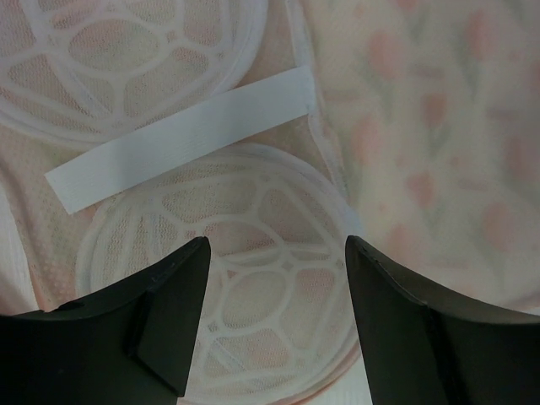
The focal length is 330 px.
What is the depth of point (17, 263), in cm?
16.7
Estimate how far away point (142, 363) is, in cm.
7.9
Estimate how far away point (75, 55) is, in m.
0.159
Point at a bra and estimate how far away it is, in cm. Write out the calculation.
Location: (177, 148)
Endpoints: (55, 191), (312, 85)
Size in pixels = sqrt((312 - 55)^2 + (191 - 85)^2) = 278 px
Real size ≈ 14.2 cm
Distance = focal length * real size / size in pixels = 330 * 14.2 / 278 = 16.9 cm
